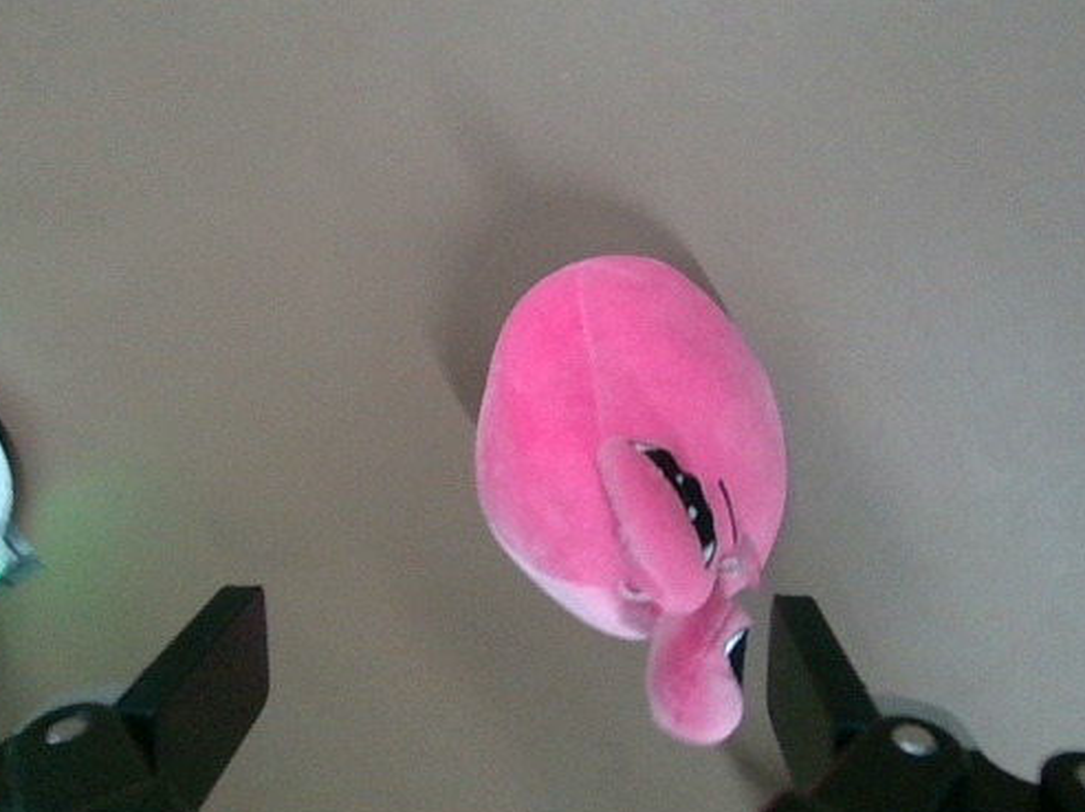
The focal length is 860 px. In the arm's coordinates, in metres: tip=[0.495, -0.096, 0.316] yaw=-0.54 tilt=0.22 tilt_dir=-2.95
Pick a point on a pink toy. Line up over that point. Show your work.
Pink toy: pixel (632, 447)
Where the gripper would land: (618, 380)
Offset right in the picture ≈ 0.009 m
Offset up in the picture ≈ -0.012 m
Picture right, in the arm's axes = (cos(yaw), sin(yaw)) = (cos(-0.54), sin(-0.54)) = (0.858, -0.514)
Picture up, in the arm's axes = (-sin(yaw), cos(yaw)) = (0.514, 0.858)
Move = offset right · picture right + offset up · picture up = 0.009 · (0.858, -0.514) + (-0.012) · (0.514, 0.858) = (0.002, -0.015) m
New position = tip + move = (0.495, -0.096) + (0.002, -0.015) = (0.497, -0.111) m
Length of the move = √(0.002² + (-0.015)²) = 0.015 m
Lined up to begin with (within 0.02 m)? 0.015 < 0.02, so yes
